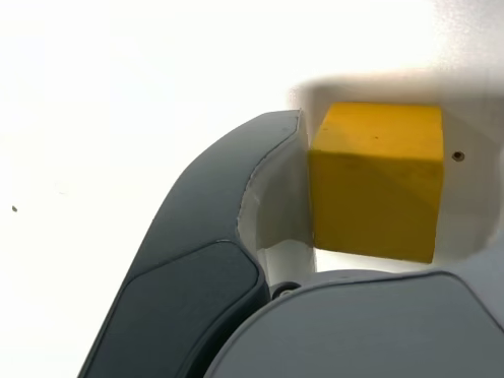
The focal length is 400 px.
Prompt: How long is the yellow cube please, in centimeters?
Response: 5.4 centimetres

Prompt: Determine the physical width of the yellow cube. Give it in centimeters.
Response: 3.8 centimetres

